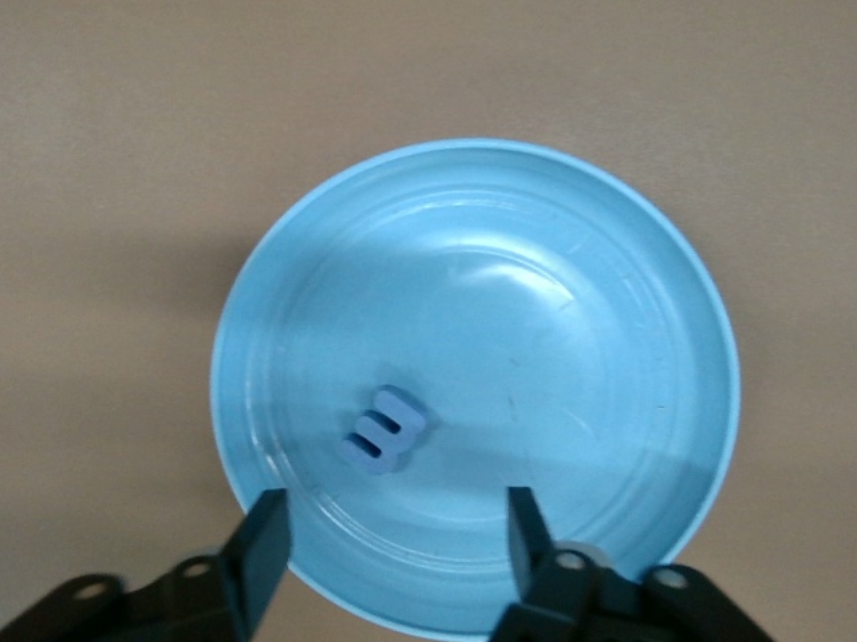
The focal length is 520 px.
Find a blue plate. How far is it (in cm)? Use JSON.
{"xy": [496, 280], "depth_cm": 20.1}
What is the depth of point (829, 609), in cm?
21.9
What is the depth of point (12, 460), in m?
0.236
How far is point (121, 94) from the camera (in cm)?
20.4
